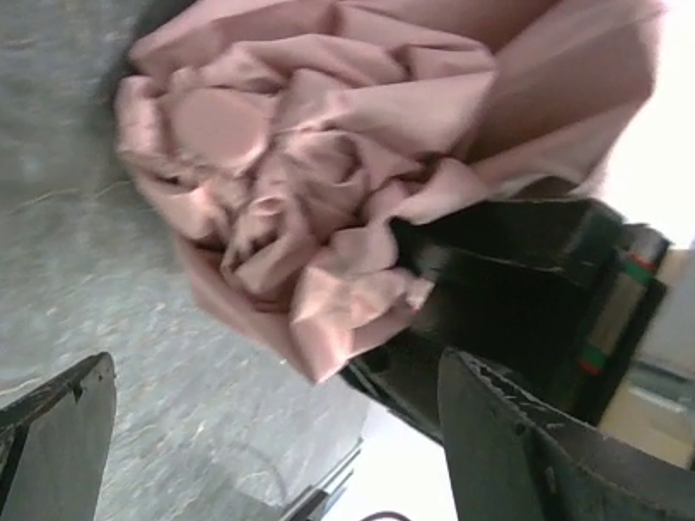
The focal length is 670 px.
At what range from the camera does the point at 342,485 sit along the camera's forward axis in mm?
838

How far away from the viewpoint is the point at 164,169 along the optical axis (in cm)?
15.3

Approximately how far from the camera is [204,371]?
27.7 centimetres

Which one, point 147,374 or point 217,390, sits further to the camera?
point 217,390

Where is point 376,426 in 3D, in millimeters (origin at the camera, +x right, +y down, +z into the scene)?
(38, 221, 896)

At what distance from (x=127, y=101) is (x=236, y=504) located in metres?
0.306

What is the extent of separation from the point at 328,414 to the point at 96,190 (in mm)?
451

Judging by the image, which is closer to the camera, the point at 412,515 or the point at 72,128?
the point at 72,128

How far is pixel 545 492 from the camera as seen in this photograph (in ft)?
0.295

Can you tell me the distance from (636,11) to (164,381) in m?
0.187

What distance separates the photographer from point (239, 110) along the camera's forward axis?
0.484 ft

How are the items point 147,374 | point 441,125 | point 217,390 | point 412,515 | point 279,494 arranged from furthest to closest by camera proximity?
point 412,515
point 279,494
point 217,390
point 147,374
point 441,125

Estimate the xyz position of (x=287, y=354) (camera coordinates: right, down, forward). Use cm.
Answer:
(-1.5, 2.3, 16.5)

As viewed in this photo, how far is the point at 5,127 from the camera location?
0.131 metres

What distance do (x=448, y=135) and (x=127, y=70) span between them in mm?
85

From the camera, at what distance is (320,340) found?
16.2 cm

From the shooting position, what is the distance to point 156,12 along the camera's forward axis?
16.7 cm

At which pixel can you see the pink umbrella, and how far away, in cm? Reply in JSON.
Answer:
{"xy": [308, 173], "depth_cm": 15.3}
